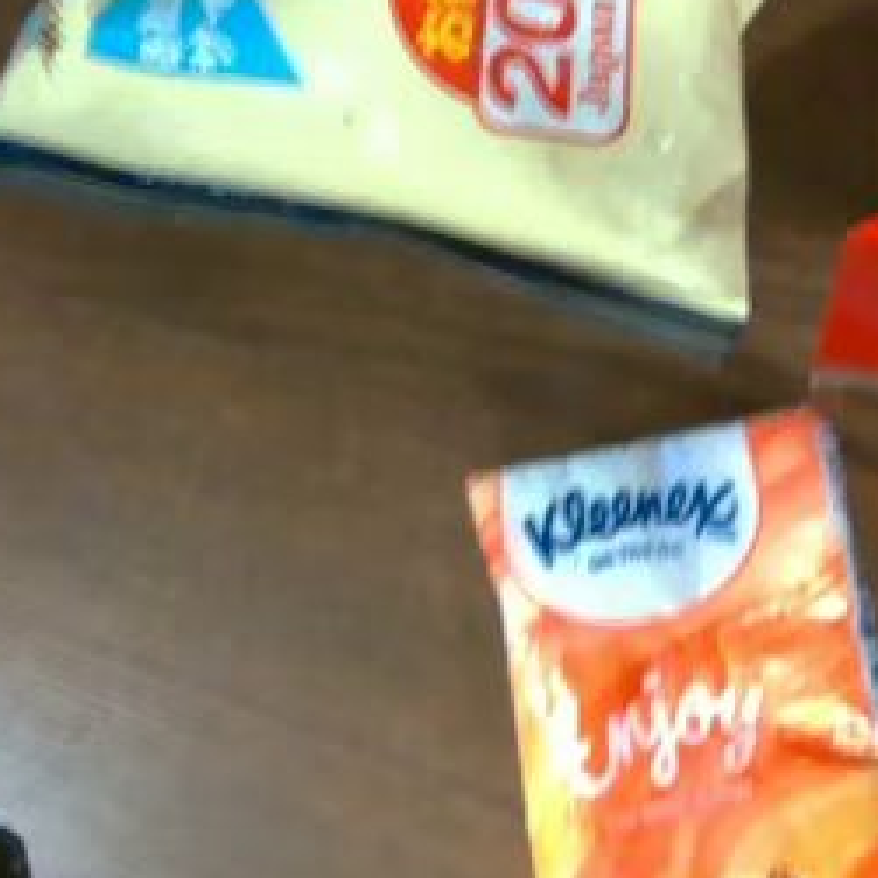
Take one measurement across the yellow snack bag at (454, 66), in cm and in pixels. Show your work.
Actual span ≈ 10.6 cm
Edges: (31, 19), (741, 98)
Apparent span = sqrt((741 - 31)^2 + (98 - 19)^2) = 714 px
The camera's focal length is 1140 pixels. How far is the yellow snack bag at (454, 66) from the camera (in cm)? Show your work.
Distance = focal length * actual span / apparent span = 1140 * 10.6 / 714 = 16.9 cm
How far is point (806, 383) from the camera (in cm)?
18.3
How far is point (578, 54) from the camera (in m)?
0.157
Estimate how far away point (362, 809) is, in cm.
19.6
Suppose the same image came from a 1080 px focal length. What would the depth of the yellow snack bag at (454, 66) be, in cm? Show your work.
Distance = focal length * actual span / apparent span = 1080 * 10.6 / 714 = 16.0 cm
